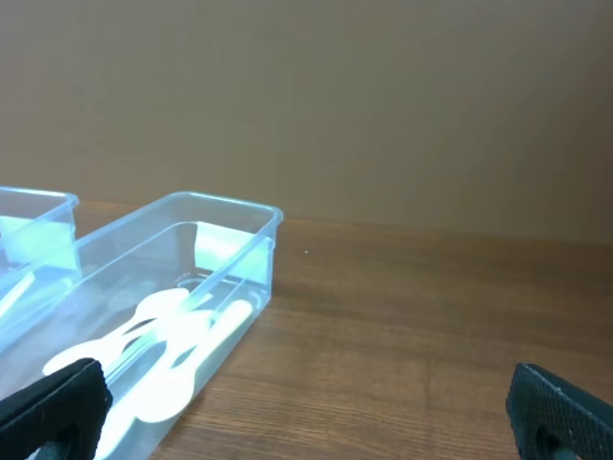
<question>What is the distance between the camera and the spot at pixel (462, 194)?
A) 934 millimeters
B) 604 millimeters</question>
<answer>B)</answer>
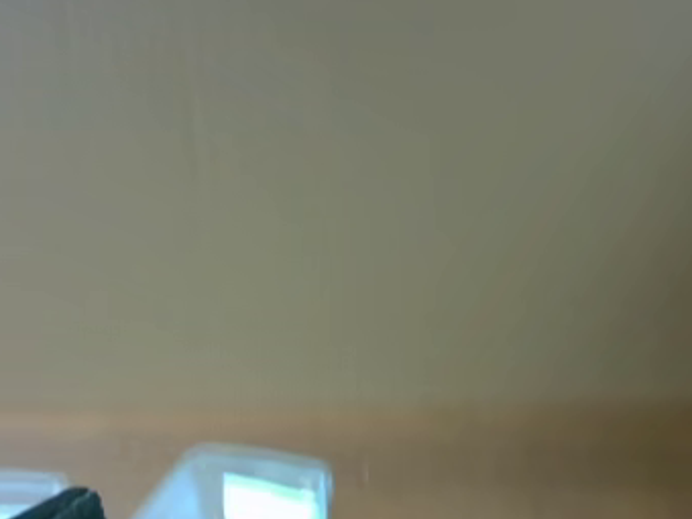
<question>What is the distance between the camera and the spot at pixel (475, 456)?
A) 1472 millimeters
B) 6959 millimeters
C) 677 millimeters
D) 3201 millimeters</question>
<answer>C)</answer>
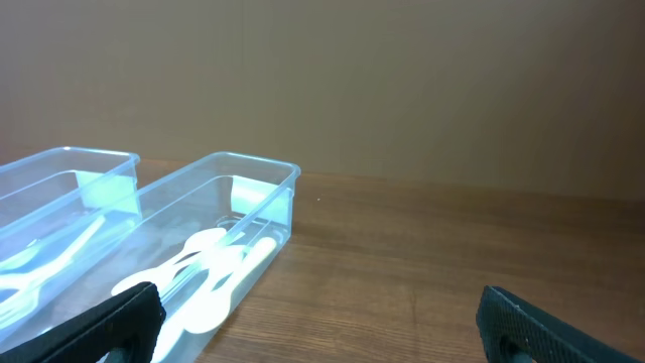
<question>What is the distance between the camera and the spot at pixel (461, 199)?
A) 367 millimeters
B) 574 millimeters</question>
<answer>B)</answer>
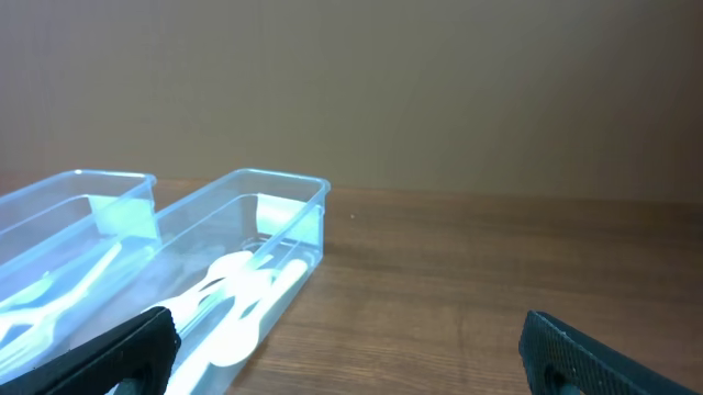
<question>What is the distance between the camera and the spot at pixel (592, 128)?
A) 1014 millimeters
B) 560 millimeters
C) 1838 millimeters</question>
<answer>B)</answer>
